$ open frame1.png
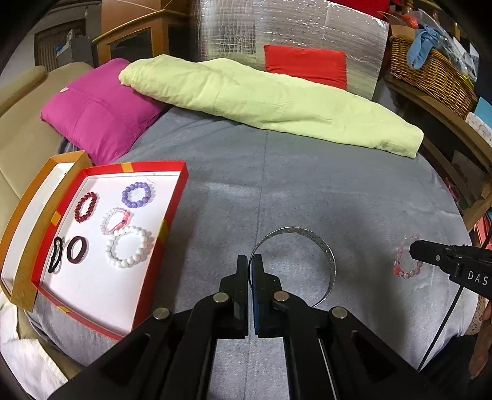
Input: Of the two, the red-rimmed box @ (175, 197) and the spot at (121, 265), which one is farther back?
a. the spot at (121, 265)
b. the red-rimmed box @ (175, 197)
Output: b
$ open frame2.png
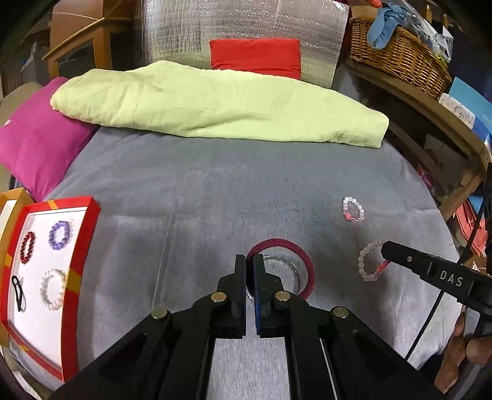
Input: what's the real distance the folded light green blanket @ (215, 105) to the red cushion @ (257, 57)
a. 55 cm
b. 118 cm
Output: a
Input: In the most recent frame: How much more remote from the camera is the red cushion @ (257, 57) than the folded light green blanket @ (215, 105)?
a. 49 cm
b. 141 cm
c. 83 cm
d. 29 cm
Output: d
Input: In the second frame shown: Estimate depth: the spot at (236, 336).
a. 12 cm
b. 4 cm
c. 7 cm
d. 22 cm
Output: c
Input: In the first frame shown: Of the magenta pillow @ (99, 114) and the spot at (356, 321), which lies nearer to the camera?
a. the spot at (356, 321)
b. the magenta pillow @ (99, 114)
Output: a
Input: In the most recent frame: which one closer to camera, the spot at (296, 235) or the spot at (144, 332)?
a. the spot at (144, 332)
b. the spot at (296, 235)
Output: a
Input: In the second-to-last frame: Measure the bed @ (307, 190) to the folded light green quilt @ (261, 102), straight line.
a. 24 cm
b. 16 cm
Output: a
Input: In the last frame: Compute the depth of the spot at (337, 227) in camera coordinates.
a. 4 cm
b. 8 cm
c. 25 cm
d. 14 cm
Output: c
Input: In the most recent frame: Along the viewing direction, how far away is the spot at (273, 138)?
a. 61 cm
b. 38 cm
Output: b
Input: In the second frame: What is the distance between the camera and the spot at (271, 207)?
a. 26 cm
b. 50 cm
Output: a
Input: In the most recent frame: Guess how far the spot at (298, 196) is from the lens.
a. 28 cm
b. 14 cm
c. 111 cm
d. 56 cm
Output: a
